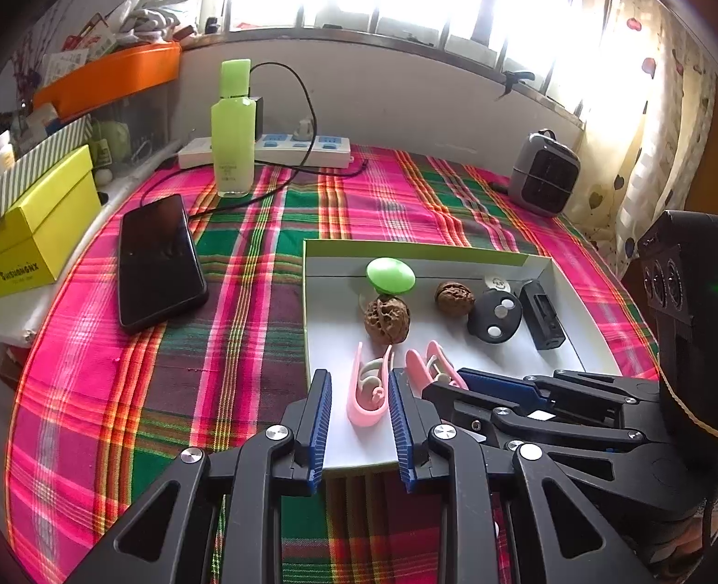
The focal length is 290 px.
Looking through the camera, point <463, 113> is about 48.7cm away.
Along the camera's viewing axis, point <486, 322> is 19.3cm out.
The distance from the camera to point <405, 392> is 9.7cm.
A straight line from point <486, 322> to point <143, 155> would be 55.8cm long.
Of the two, point <358, 414> and point <143, 155>, the one nearest the camera is point <358, 414>.
The distance from the camera to point <465, 372> is 15.0cm.
Point <463, 113> and point <465, 372> are 56.4cm apart.
